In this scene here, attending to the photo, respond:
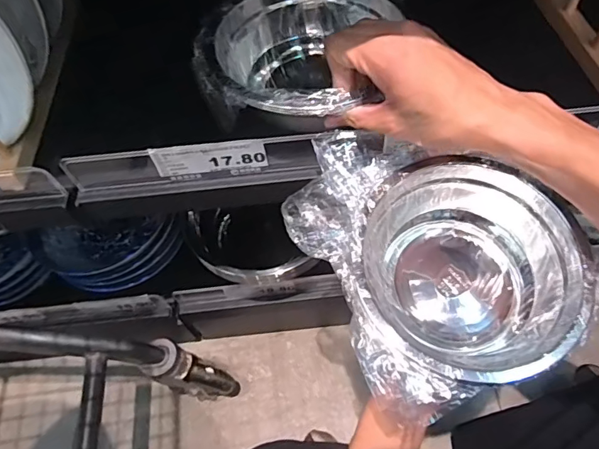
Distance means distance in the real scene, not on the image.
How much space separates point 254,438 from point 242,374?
0.090m

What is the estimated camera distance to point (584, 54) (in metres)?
0.428

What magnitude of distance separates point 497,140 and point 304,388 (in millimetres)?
516

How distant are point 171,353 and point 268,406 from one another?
17.4 centimetres

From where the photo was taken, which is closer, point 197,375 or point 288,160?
point 288,160

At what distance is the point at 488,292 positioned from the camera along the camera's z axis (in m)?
0.391

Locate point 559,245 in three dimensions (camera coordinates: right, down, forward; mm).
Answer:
(207, 16, 355)

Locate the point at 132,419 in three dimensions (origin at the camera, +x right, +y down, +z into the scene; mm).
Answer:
(-235, 279, 708)

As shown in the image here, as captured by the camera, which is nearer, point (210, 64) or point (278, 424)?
point (210, 64)

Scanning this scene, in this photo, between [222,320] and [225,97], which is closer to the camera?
[225,97]

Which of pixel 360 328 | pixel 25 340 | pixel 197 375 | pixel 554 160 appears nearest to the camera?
pixel 554 160

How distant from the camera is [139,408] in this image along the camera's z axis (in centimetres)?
71.4

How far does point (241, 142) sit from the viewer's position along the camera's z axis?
389 millimetres

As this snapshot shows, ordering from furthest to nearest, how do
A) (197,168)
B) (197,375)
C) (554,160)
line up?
(197,375), (197,168), (554,160)

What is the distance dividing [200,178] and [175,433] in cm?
43.9

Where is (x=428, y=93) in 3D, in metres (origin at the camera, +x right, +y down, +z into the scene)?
(0.087, -0.088, 0.306)

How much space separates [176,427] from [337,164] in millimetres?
507

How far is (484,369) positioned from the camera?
0.313 m

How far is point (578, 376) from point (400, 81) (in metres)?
0.510

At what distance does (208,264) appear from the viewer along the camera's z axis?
0.585 m

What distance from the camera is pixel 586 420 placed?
0.508 metres

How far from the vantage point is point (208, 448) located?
0.672m

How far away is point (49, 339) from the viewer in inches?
21.45
